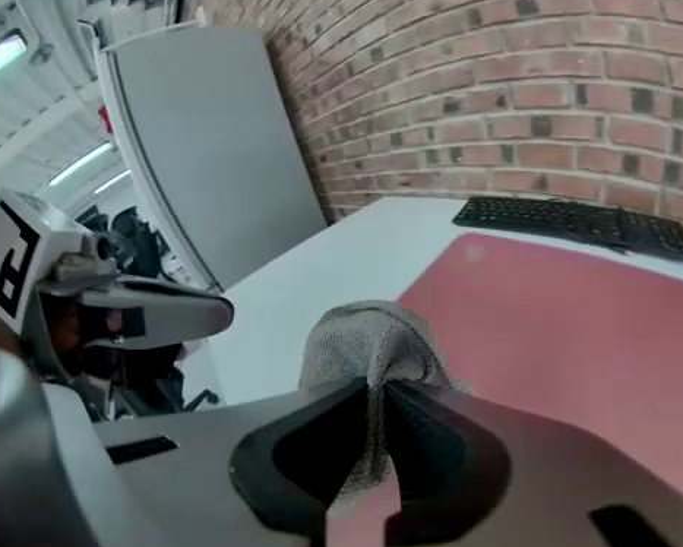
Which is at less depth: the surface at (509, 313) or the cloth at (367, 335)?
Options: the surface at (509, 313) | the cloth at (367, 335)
the cloth at (367, 335)
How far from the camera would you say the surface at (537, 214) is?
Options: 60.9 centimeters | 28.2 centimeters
28.2 centimeters
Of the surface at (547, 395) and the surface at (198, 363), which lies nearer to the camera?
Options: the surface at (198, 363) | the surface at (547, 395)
the surface at (547, 395)
